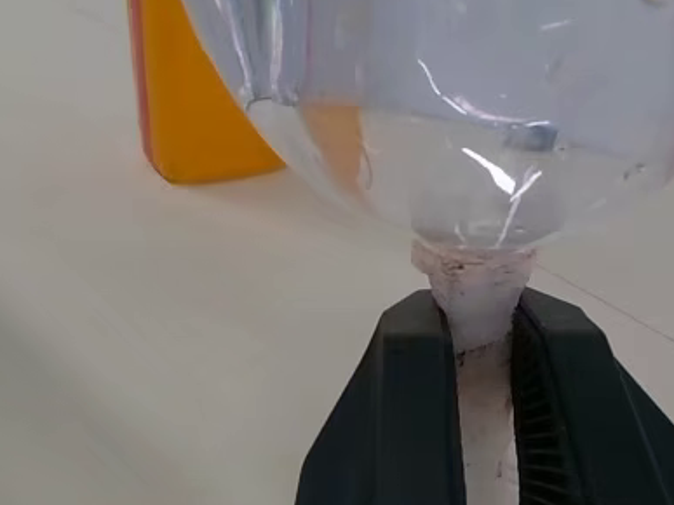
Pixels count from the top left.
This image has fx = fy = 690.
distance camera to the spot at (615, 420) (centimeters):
7
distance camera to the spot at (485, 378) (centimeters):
9
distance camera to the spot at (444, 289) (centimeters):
8
